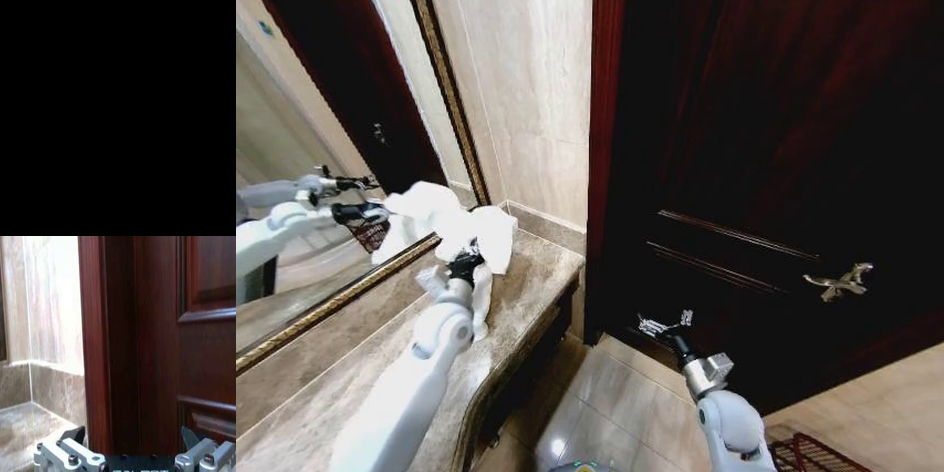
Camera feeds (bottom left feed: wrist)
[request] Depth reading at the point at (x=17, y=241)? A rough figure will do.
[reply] About 78cm
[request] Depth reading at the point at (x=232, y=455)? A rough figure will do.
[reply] About 16cm
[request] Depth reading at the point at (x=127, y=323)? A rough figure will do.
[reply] About 52cm
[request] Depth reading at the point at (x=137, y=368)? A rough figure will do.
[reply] About 54cm
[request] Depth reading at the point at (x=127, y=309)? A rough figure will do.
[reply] About 52cm
